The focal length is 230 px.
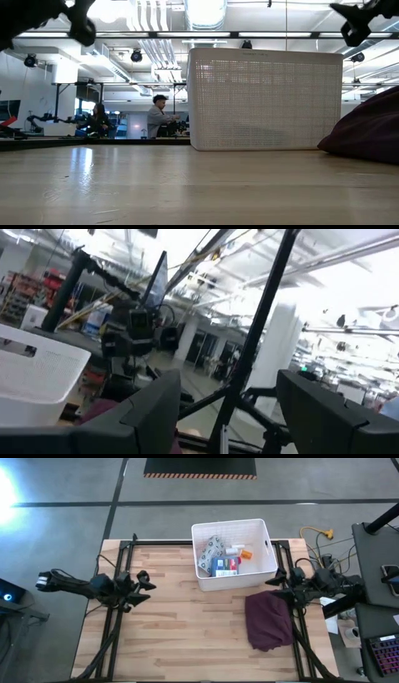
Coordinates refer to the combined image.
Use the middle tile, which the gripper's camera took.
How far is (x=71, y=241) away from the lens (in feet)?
13.624

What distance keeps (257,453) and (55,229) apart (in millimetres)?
4831

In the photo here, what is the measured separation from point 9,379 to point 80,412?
24.4 cm

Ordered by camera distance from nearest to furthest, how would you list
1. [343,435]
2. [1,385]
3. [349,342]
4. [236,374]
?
[343,435]
[1,385]
[236,374]
[349,342]

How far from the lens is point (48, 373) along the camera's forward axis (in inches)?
21.79

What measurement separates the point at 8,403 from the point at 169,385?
32.2 cm

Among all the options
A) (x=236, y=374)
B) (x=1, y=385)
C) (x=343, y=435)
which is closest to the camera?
(x=343, y=435)

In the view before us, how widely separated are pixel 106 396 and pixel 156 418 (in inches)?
26.32

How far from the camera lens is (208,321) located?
5.180 m

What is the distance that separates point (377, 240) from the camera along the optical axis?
8.830ft

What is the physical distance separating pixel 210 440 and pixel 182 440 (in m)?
0.097

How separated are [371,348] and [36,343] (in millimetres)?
5225

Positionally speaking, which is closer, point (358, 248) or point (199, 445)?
point (199, 445)

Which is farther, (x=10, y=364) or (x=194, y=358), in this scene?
(x=194, y=358)

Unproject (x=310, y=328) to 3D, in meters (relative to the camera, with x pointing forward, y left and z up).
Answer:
(4.807, -2.362, 0.281)

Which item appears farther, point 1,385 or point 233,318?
point 233,318

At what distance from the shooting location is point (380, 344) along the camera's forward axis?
419.7 cm

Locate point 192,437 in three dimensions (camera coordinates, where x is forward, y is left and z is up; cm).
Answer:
(79.5, 2.3, -32.7)

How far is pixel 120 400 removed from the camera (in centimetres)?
68.7

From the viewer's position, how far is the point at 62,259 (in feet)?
13.636

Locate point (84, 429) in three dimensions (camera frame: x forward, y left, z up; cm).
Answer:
(3.9, 1.9, -1.5)

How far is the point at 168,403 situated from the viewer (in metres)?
0.084

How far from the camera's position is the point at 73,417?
0.701m
